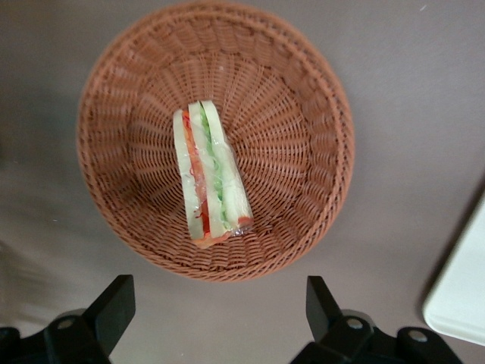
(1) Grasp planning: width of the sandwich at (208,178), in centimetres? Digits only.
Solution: 5.3
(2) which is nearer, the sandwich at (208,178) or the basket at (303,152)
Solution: sandwich
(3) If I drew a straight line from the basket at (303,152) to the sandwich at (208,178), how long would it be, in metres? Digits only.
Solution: 0.122
